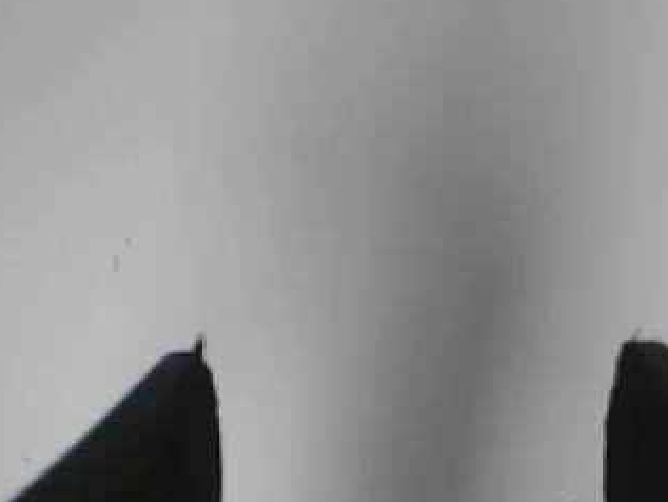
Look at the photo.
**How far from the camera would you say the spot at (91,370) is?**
13.8 in

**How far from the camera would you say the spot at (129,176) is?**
13.7 in

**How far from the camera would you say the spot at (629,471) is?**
4.4 in

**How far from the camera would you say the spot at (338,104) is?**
13.8 in

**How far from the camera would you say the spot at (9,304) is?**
13.8 in

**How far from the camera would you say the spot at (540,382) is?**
14.0 in

